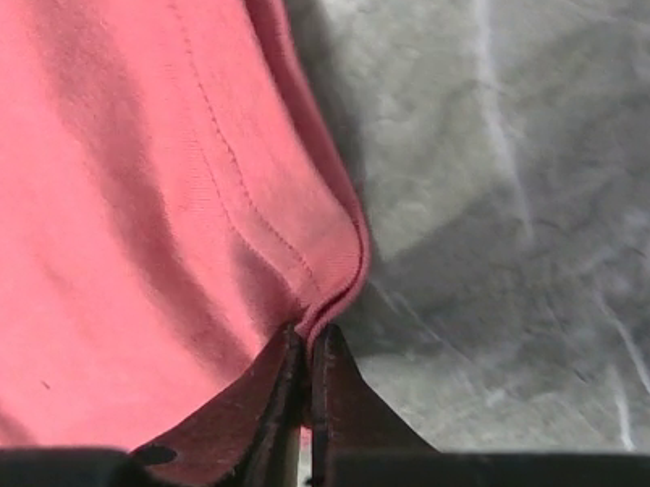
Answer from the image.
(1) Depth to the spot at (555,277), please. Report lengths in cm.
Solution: 11.9 centimeters.
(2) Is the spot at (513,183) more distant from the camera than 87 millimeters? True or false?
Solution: True.
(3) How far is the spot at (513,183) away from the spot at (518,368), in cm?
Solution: 4.3 centimeters.
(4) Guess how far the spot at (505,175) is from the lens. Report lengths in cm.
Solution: 11.3 centimeters.
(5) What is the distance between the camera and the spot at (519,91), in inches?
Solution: 4.1 inches.
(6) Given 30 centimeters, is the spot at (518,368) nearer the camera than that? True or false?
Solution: True.
